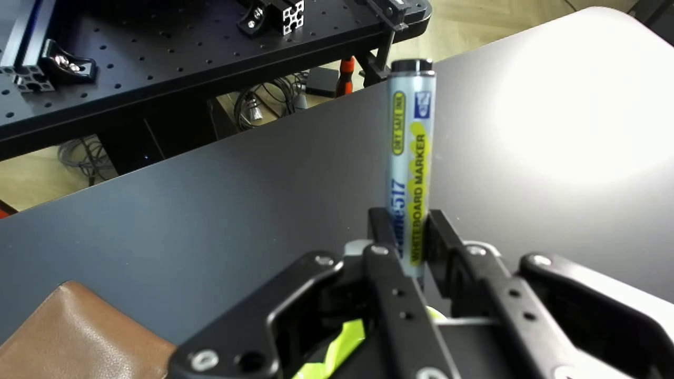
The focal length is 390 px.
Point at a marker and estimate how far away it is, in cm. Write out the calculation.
Location: (413, 158)
Edges: (388, 167), (430, 169)
Size in the image = sqrt((430 - 388)^2 + (169 - 167)^2) = 42 px
True size ≈ 1.7 cm
Distance = focal length * true size / size in the image = 390 * 1.7 / 42 = 15.8 cm
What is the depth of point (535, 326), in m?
0.085
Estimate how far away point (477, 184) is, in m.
0.397
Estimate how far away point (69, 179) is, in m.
1.180
